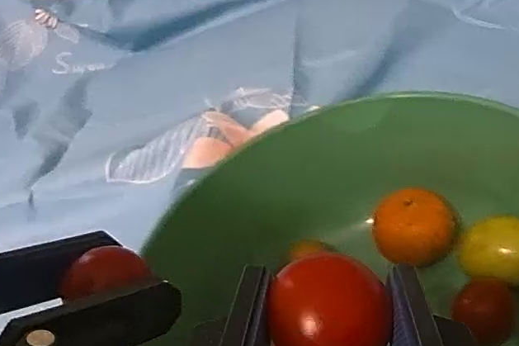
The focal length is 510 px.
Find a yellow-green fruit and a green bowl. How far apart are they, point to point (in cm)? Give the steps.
Yellow-green fruit: pixel (499, 247), depth ≈ 22.0 cm
Green bowl: pixel (316, 176), depth ≈ 27.2 cm
Difference across the image ≈ 9.0 cm
Depth difference = 27.2 - 22.0 = 5.2 cm
Total distance = √(difference across the image² + depth difference²) = √(9.0² + 5.2²) = 10.4 cm
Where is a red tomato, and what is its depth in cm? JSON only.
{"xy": [330, 310], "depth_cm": 10.2}
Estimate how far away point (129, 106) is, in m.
0.49
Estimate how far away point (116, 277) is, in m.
0.13
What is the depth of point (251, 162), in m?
0.26
